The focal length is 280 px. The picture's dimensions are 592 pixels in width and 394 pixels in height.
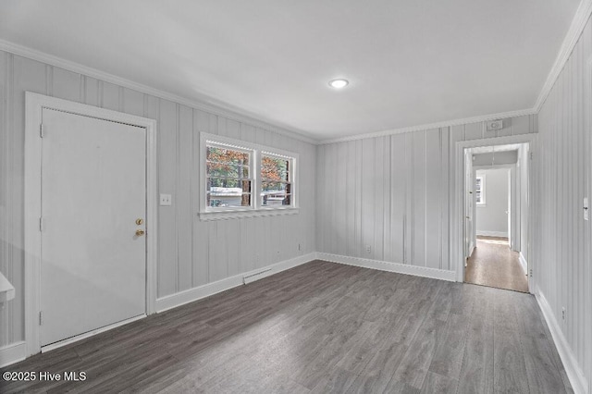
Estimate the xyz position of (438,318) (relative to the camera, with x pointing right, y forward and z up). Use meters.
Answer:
(1.55, 3.03, -1.32)

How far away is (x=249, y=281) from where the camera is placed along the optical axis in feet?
13.9

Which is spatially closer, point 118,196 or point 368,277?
point 118,196

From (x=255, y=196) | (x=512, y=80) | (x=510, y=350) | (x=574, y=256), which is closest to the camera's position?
(x=574, y=256)

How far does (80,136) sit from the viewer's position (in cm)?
258

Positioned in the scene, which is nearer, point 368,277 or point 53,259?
point 53,259

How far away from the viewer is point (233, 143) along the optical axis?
4035 mm

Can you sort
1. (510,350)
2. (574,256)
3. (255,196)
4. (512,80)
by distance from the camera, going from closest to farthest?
(574,256) < (510,350) < (512,80) < (255,196)

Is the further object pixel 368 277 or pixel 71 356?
pixel 368 277

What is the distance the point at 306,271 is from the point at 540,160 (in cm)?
364

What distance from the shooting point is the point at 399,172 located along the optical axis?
191 inches

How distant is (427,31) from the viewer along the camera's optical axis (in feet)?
6.61

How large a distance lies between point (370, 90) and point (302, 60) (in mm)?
1013

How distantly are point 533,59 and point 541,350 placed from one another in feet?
8.23

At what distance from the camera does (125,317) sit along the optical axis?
288 cm

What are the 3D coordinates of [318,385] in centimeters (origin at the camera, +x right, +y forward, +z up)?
(16, 196, -132)

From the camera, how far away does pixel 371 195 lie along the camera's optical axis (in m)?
5.16

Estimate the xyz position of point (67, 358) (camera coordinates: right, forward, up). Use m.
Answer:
(-1.85, 2.27, -1.31)

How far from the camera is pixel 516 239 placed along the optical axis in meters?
6.68

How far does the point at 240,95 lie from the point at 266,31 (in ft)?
4.40

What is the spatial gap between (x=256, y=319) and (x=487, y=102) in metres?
3.80

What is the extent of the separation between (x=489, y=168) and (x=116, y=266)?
937cm

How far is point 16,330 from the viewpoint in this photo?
223cm
